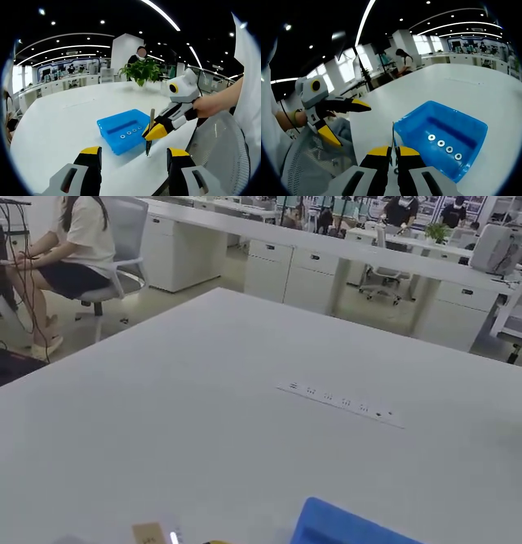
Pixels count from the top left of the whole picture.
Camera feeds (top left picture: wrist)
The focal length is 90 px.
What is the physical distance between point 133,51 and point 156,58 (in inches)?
80.36

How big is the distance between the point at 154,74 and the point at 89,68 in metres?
3.019

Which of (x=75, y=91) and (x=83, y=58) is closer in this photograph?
(x=75, y=91)

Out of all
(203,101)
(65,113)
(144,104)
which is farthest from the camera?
(144,104)

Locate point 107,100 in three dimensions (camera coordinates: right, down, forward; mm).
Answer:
(-187, -39, 556)

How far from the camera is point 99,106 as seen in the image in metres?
0.468

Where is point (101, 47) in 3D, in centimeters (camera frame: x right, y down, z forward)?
(-194.9, -344.1, 385.4)

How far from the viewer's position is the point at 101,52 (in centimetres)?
417.0

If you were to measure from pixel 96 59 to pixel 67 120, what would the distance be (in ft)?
17.221

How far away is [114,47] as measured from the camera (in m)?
2.939

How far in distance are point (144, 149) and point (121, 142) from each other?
8.4cm

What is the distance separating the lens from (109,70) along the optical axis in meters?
2.644

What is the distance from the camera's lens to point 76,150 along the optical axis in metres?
0.187

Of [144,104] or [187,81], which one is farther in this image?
[144,104]

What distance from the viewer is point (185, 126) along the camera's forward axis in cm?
34.4

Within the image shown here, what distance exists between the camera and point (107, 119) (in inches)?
10.68

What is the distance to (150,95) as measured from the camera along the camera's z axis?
734 millimetres
